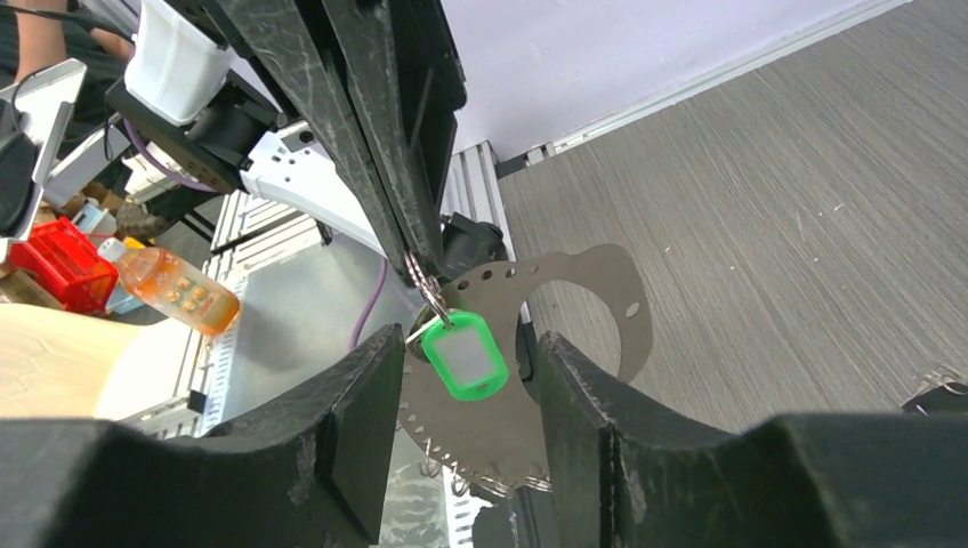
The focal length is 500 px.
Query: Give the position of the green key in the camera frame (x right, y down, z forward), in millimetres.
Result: (-5, 23, 161)
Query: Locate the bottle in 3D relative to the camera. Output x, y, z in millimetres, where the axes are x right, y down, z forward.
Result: (-444, 0, 689)
